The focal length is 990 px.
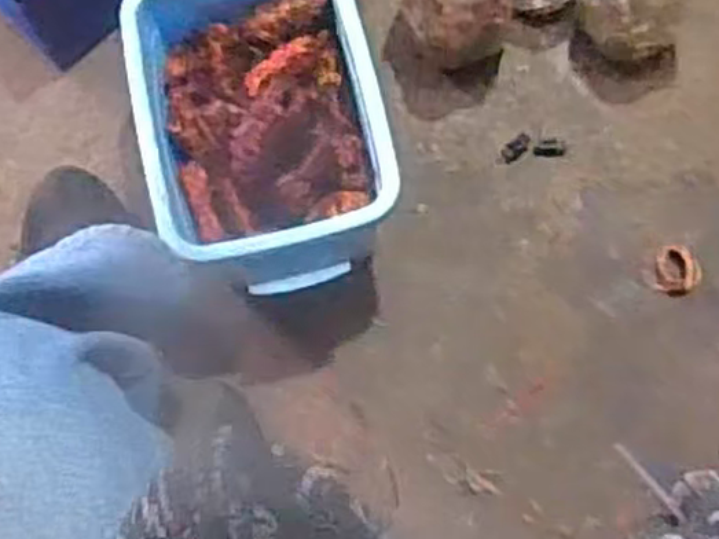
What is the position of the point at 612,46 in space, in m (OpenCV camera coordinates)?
(0.242, -0.214, 0.939)

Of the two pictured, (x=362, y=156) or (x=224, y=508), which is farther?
(x=362, y=156)

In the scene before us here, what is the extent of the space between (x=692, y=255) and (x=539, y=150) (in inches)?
6.81

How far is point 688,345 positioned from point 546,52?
0.32m

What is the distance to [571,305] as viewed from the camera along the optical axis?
0.92 meters

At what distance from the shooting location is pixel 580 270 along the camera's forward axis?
0.92m

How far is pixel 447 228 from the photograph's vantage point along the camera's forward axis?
0.94m

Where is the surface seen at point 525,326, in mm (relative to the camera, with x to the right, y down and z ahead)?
(154, 53, 921)

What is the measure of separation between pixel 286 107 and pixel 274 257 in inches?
5.41

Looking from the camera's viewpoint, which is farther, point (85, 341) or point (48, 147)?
point (48, 147)

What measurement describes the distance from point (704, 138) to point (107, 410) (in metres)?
0.69

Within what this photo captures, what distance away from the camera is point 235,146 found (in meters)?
0.83

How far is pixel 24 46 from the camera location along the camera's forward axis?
1.00 meters

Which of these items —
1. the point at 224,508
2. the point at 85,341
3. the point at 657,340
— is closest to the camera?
the point at 224,508

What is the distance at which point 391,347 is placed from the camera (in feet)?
3.01

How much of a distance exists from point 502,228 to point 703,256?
0.619 ft

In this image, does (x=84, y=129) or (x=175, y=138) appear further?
(x=84, y=129)

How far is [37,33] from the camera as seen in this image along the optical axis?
0.97 meters

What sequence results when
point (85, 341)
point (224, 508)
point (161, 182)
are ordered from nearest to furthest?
point (224, 508)
point (85, 341)
point (161, 182)

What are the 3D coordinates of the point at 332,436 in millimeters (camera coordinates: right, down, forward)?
(-24, 148, 890)

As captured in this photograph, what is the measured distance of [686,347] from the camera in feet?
2.99

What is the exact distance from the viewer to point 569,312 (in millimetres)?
916

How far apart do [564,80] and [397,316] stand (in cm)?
29.2
